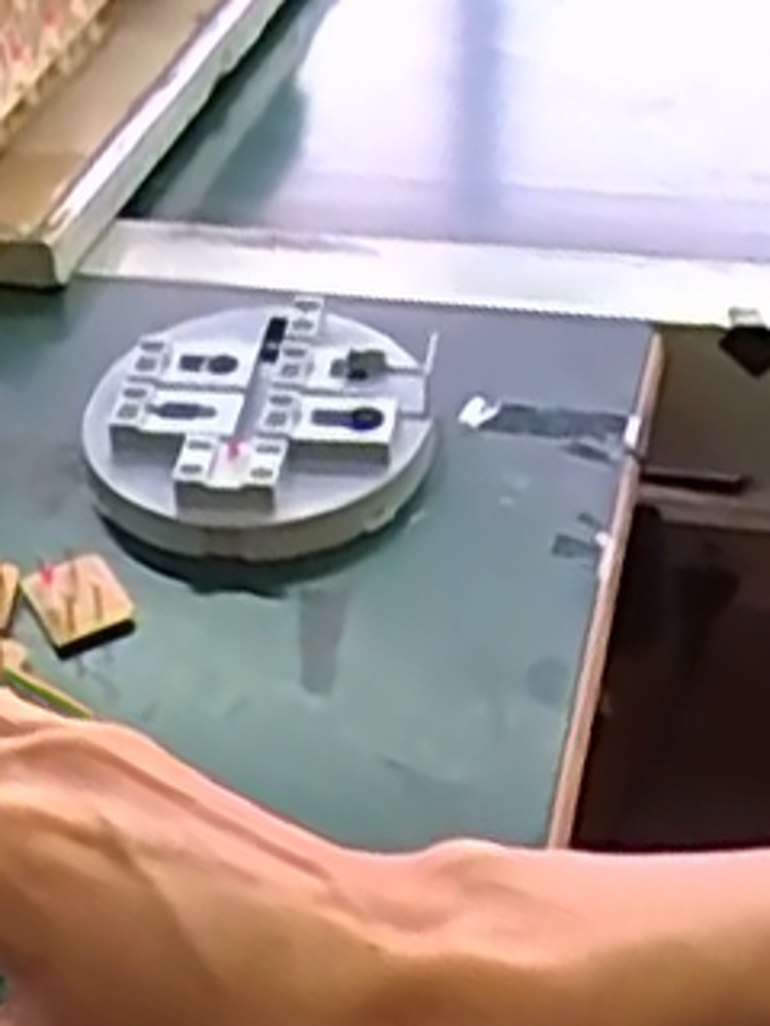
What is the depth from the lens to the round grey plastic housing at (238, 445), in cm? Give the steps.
Edge pixels: (79, 430), (436, 430)
Actual span across the view: about 10.8 cm
Span in the image = 436 - 79 = 357 px
Focal length: about 1820 px
Depth = focal length * actual span / span in the image = 1820 * 10.8 / 357 = 55.1 cm
